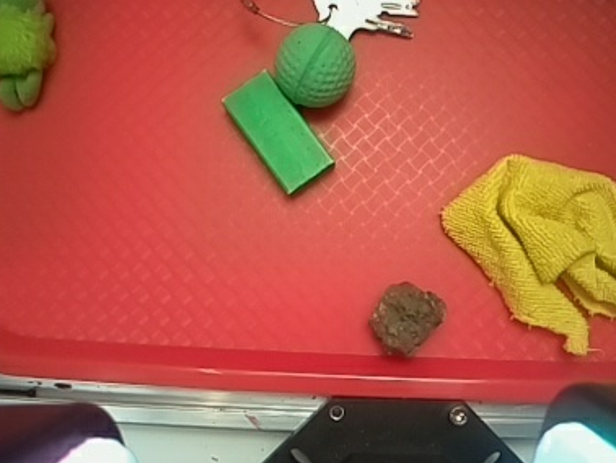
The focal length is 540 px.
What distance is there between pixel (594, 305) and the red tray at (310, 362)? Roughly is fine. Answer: About 6 inches.
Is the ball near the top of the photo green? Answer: Yes, the ball is green.
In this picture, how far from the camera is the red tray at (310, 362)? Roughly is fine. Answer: About 11 inches.
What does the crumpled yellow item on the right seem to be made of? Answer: It seems to be made of a soft, textured fabric.
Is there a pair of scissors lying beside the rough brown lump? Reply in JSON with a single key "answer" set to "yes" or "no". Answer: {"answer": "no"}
